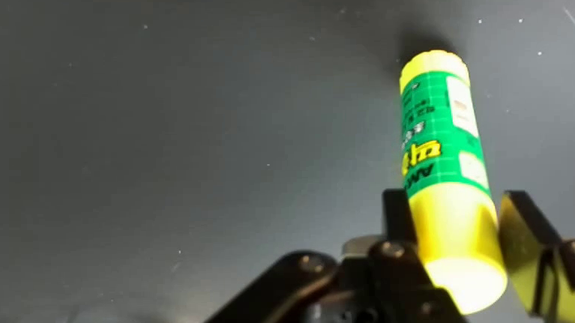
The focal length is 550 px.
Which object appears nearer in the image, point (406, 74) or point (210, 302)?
point (406, 74)

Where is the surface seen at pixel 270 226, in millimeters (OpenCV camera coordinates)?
(-9, 37, 316)

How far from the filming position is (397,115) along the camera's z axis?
0.875 feet

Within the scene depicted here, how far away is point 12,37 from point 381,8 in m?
0.173

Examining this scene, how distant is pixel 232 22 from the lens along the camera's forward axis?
0.255 metres

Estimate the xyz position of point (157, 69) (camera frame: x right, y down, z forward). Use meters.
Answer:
(-0.061, -0.044, 0.274)

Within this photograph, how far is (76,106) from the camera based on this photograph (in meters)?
0.292

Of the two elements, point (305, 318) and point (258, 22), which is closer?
point (305, 318)

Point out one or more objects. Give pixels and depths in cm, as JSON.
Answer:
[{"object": "dark table", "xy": [139, 119], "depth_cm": 29.1}, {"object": "gluestick", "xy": [439, 119], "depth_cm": 19.2}]

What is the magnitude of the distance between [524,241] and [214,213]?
0.672ft

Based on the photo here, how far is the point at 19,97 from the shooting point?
295 millimetres

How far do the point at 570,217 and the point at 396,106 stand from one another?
0.118 metres

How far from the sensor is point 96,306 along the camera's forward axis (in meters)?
0.374

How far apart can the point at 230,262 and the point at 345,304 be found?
0.226 metres

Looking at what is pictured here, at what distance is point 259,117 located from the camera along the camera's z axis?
11.01 inches

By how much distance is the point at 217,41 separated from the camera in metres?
0.261

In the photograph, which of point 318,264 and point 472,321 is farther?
point 472,321

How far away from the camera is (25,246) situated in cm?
35.2
